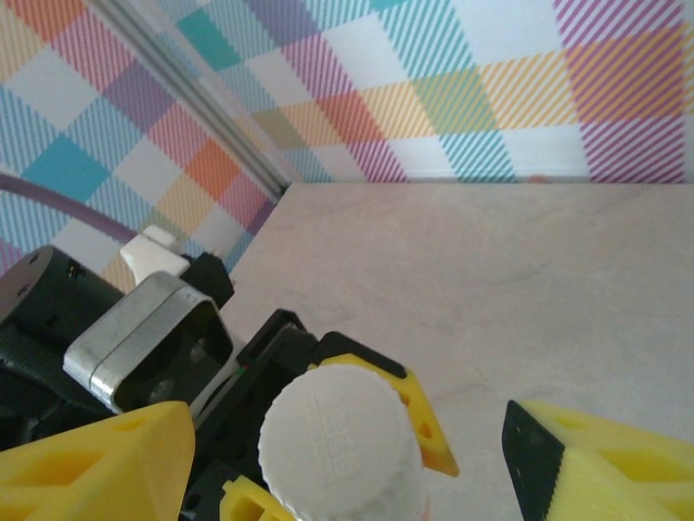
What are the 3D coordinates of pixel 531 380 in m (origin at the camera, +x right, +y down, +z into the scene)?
(0.179, 0.111, 0.398)

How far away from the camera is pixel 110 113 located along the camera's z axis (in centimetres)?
68.5

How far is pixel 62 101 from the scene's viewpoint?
2.093ft

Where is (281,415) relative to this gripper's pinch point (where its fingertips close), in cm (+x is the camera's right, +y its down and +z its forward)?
(-1.8, 0.6, 2.1)

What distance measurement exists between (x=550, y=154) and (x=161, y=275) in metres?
0.49

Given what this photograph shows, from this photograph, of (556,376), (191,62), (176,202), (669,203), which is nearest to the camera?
(556,376)

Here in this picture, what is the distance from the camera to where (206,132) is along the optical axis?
31.74 inches

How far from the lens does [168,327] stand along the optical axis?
132 millimetres

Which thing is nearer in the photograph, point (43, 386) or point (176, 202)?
point (43, 386)

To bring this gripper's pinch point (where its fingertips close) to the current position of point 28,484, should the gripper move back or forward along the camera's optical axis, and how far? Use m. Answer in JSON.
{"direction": "back", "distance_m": 0.027}

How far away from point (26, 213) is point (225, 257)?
1.119ft

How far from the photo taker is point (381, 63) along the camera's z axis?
516mm

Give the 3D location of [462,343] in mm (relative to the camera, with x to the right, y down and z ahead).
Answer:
(130, 88, 459)

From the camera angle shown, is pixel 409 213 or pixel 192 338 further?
pixel 409 213

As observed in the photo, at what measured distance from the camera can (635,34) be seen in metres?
0.35

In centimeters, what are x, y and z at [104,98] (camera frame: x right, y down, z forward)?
(-38.1, -26.3, 67.8)

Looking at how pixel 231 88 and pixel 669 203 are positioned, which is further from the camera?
pixel 231 88

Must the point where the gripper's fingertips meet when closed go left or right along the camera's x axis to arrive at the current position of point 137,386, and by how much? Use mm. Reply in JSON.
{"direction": "left", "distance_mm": 63}

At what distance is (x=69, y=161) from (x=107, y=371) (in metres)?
0.67

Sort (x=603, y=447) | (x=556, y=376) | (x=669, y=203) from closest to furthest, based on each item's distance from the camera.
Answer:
(x=603, y=447), (x=556, y=376), (x=669, y=203)

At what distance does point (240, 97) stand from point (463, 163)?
0.40 meters

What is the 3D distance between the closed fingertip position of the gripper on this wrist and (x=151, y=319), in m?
0.07

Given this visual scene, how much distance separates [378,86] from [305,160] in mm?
273

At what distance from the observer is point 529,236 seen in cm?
49.3

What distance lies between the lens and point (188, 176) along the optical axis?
79.3 centimetres

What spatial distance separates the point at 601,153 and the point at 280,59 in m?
0.43

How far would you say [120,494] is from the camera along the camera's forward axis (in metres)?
0.07
